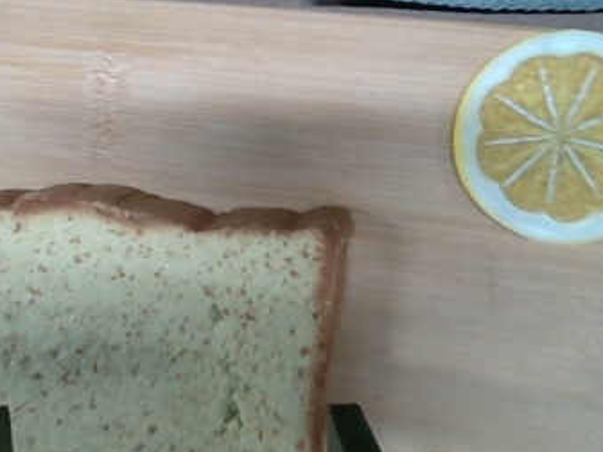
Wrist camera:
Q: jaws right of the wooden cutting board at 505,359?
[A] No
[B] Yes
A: A
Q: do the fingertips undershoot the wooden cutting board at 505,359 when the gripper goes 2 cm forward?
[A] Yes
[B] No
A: A
